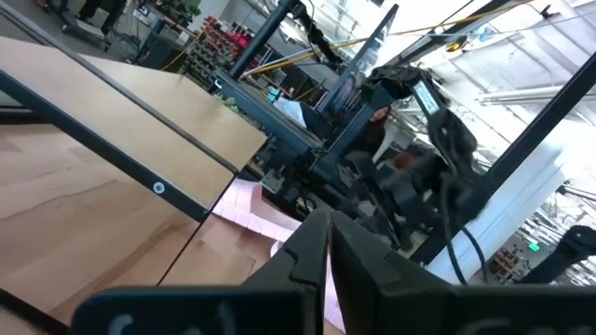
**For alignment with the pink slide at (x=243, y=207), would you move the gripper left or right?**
Left.

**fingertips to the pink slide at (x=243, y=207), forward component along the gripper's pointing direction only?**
Around 12.6 inches.

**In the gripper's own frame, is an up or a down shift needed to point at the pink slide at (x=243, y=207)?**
Down.

